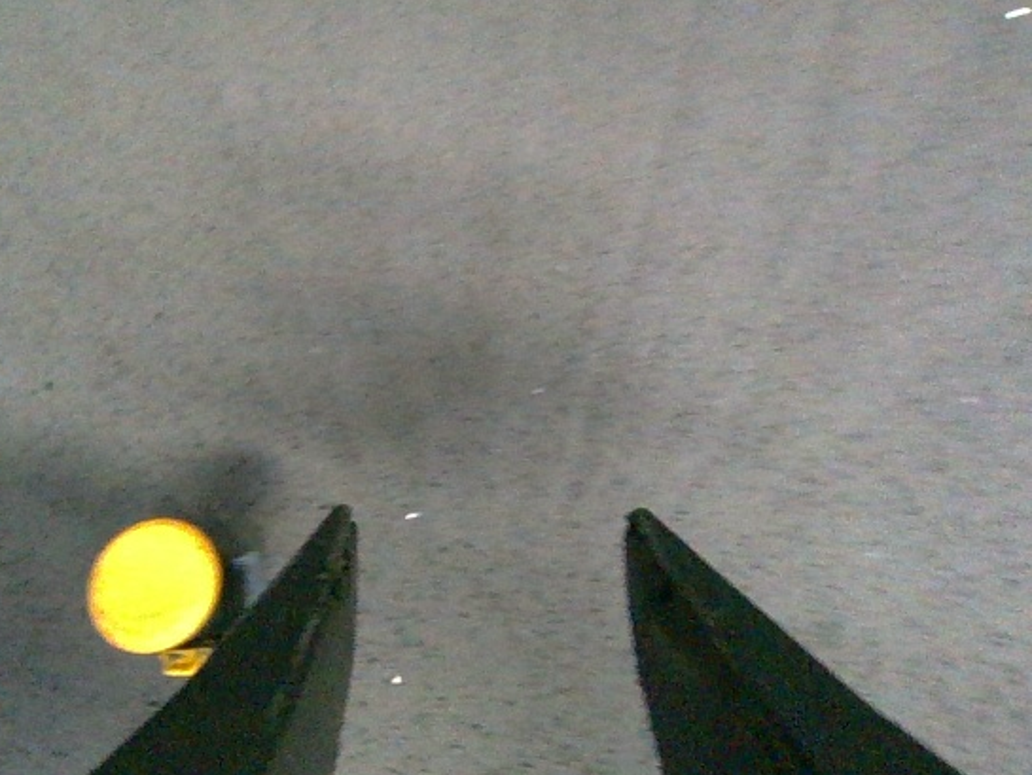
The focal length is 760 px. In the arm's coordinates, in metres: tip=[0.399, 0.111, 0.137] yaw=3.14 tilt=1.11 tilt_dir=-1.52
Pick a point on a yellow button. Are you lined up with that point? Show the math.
Yellow button: at (158, 575)
Where the gripper would land, going straight down: (498, 725)
Gap right in the image ≈ -0.096 m
Gap up in the image ≈ 0.031 m
Image right, in the arm's axes = (cos(yaw), sin(yaw)) = (cos(3.14), sin(3.14)) = (-1.000, 0.002)
Image up, in the arm's axes = (-sin(yaw), cos(yaw)) = (-0.002, -1.000)
Move = gap right · image right + gap up · image up = -0.096 · (-1.000, 0.002) + 0.031 · (-0.002, -1.000) = (0.096, -0.031) m
Goal = tip + move = (0.399, 0.111) + (0.096, -0.031) = (0.495, 0.080) m
Length of the move = √(0.096² + (-0.031)²) = 0.101 m
Lined up (within 0.02 m)? 0.101 ≥ 0.02, so no
